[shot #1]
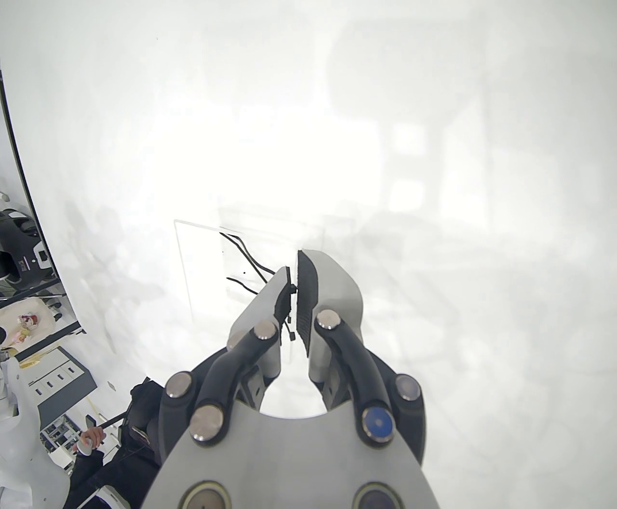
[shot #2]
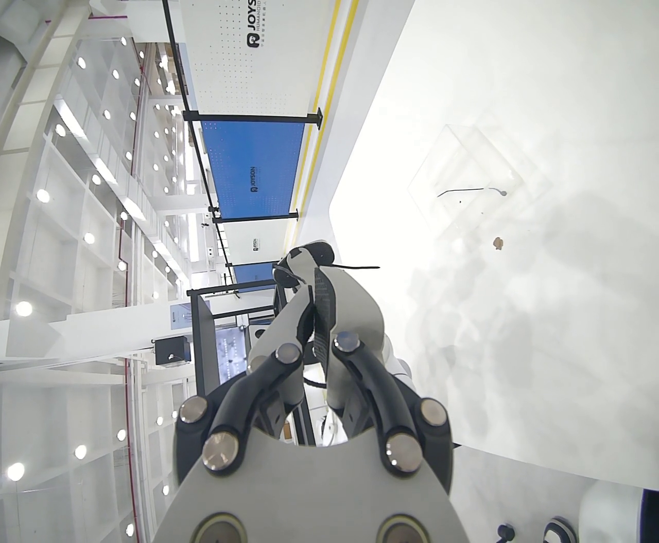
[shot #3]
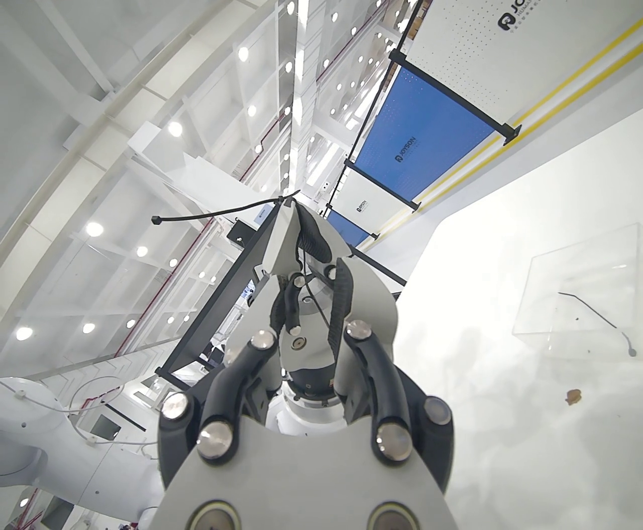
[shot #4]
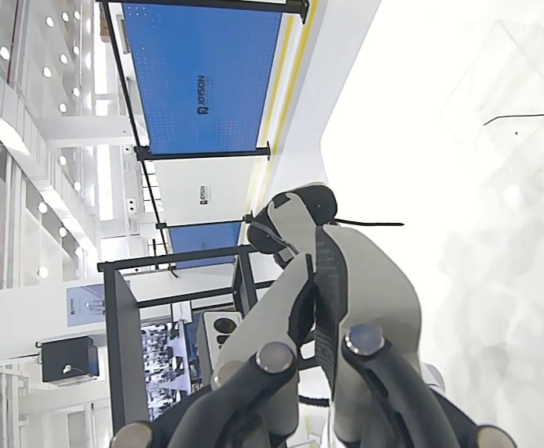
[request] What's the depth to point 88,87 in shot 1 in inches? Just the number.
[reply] 7.8
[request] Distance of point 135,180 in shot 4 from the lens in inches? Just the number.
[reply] 205.4
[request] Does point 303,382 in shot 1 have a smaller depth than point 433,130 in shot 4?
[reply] Yes.
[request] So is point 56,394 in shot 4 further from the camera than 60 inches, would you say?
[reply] Yes.
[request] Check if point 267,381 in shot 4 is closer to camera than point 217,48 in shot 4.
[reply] Yes.
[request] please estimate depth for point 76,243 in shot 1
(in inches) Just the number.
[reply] 12.5
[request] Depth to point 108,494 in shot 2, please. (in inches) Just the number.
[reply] 109.9
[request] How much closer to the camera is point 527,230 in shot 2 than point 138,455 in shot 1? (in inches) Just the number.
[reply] 26.4
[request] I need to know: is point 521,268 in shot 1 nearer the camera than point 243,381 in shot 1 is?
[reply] No.
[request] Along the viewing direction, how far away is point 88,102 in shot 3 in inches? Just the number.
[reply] 80.9
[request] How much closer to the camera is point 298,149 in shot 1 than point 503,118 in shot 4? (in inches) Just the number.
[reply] 6.8
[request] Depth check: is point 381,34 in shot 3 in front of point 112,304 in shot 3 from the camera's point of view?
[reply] No.
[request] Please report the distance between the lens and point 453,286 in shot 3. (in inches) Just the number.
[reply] 16.8
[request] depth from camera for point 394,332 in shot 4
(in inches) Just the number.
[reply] 3.6
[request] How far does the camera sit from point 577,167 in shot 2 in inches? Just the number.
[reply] 7.6
